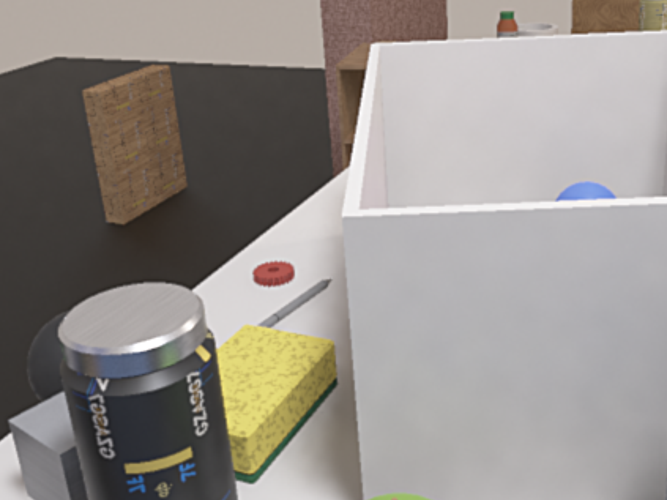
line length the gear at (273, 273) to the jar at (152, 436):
33.5cm
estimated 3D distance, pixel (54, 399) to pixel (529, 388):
25.7cm
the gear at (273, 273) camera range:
70.2cm
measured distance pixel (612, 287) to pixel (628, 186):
39.9cm
